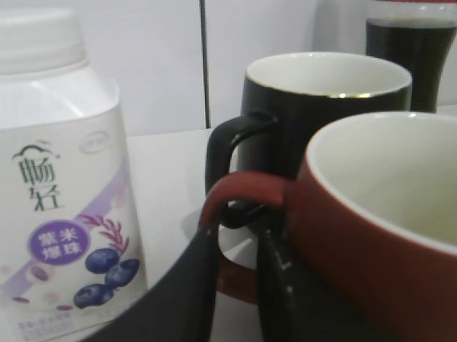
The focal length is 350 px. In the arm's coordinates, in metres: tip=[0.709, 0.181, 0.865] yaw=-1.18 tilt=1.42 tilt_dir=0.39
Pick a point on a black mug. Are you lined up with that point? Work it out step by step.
Black mug: at (295, 92)
Going straight down, the gripper lands at: (233, 337)
Error right in the picture ≈ 0.026 m
Error up in the picture ≈ 0.055 m
Picture right, in the arm's axes = (cos(yaw), sin(yaw)) = (cos(-1.18), sin(-1.18)) = (0.381, -0.925)
Picture up, in the arm's axes = (-sin(yaw), cos(yaw)) = (0.925, 0.381)
Move = error right · picture right + error up · picture up = 0.026 · (0.381, -0.925) + 0.055 · (0.925, 0.381) = (0.061, -0.003) m
New position = tip + move = (0.709, 0.181) + (0.061, -0.003) = (0.770, 0.178) m
Distance to move = √(0.061² + (-0.003)²) = 0.061 m
Lined up (within 0.02 m)? 0.061 ≥ 0.02, so no
